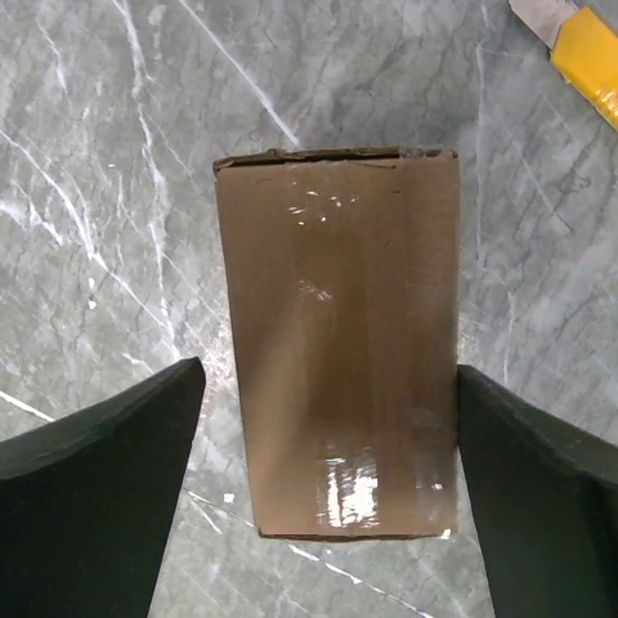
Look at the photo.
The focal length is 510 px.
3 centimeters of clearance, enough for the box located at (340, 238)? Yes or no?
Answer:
no
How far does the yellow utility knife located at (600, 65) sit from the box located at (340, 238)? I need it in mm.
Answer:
147 millimeters
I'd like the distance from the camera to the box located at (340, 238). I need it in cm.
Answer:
12.6 centimeters
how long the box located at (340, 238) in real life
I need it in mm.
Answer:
109 millimeters
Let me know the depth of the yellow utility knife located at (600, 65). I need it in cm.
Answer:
19.7 centimeters
